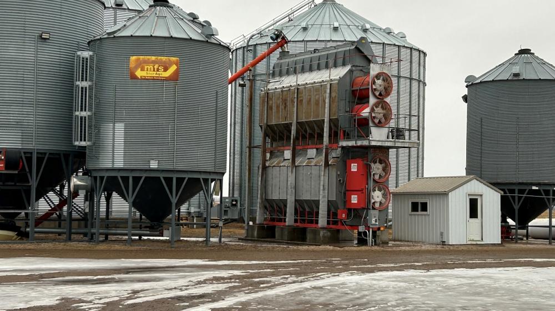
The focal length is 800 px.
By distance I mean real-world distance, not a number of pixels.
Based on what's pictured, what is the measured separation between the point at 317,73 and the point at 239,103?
22.1 metres

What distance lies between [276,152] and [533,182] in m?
17.2

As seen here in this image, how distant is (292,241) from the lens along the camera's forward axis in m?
47.6

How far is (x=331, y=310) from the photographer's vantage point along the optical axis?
1955 centimetres

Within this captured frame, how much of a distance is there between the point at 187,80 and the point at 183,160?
14.2 feet

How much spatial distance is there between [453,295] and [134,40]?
84.5 ft

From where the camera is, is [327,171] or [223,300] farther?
[327,171]

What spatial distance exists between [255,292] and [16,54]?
26613 mm

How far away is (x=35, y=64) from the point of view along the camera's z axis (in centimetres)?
4378

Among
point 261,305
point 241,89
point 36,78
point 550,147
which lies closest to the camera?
point 261,305

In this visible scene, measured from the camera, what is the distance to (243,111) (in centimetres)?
6819

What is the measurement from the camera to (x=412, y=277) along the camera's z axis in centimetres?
2716

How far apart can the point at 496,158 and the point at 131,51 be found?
26.3 meters

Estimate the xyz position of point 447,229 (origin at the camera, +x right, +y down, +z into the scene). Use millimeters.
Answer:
(9820, 4277, 46219)

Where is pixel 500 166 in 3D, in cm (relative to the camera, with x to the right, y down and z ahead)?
(1515, 73, 5431)

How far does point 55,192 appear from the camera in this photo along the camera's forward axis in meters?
46.3

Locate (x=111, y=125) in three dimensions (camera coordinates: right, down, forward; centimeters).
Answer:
(-884, -158, 4272)

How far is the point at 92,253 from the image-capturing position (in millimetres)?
36438

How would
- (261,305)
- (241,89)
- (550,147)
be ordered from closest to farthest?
1. (261,305)
2. (550,147)
3. (241,89)

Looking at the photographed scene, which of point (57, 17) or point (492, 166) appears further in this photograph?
point (492, 166)

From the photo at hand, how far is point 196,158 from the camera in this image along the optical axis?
142 feet

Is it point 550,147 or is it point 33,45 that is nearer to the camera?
point 33,45

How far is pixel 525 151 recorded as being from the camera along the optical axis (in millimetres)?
53531
